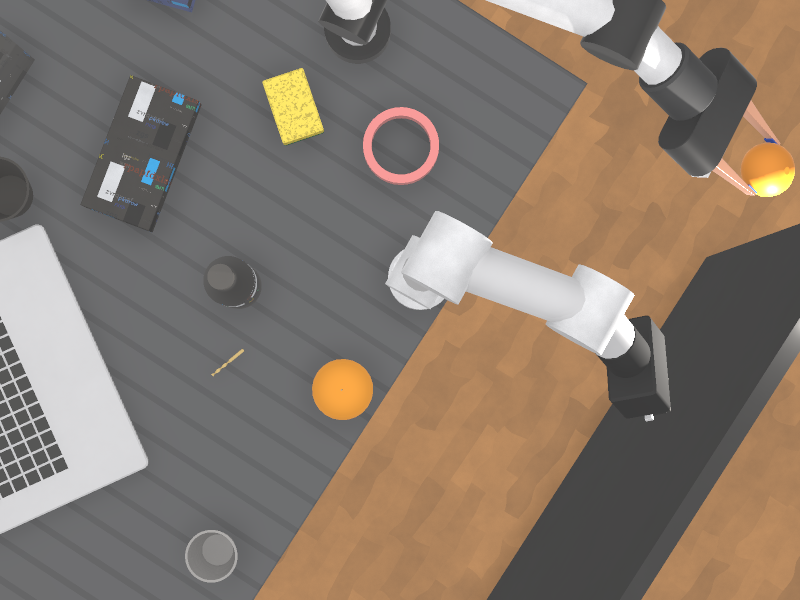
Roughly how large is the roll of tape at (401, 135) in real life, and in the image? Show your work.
Actual size ≈ 9.9 cm
Endpoints: (401, 107), (401, 184)
Size in pixels = 184 - 107 = 77 px
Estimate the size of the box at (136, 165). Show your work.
Actual size ≈ 17.6 cm
Endpoints: (116, 218), (166, 89)
Size in pixels = √((166 - 116)² + (218 - 89)²) = 138 px
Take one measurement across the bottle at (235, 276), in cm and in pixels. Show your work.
Actual size ≈ 5.8 cm
Endpoints: (221, 304), (243, 261)
Size in pixels = √((243 - 221)² + (304 - 261)²) = 48 px
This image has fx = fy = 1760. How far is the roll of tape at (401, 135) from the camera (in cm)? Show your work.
Distance from the camera = focal length × actual size / size in pixels = 1760 × 9.9 / 77 = 226.3 cm
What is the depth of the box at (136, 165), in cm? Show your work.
Distance from the camera = focal length × actual size / size in pixels = 1760 × 17.6 / 138 = 224.5 cm
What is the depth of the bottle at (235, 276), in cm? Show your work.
Distance from the camera = focal length × actual size / size in pixels = 1760 × 5.8 / 48 = 212.7 cm
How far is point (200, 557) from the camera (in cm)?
223.7
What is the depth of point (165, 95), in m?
2.24
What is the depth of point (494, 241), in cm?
306.8
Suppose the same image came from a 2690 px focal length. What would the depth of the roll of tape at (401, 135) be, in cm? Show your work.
Distance from the camera = focal length × actual size / size in pixels = 2690 × 9.9 / 77 = 345.9 cm
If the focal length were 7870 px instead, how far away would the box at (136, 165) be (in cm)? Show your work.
Distance from the camera = focal length × actual size / size in pixels = 7870 × 17.6 / 138 = 1003.7 cm
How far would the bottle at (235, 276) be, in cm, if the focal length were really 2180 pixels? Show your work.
Distance from the camera = focal length × actual size / size in pixels = 2180 × 5.8 / 48 = 263.4 cm
